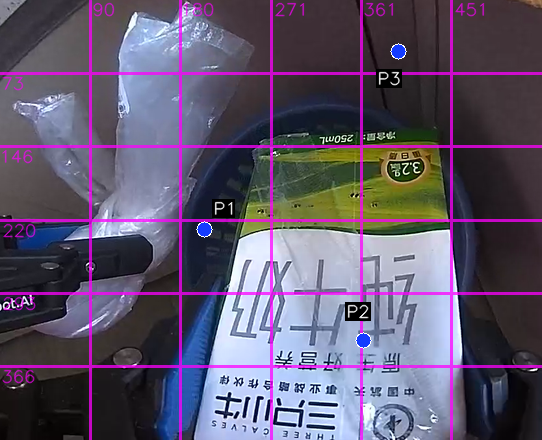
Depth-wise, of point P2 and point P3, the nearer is point P2.
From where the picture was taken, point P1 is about 14.8 inches away.
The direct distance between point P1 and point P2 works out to 11.8 inches.
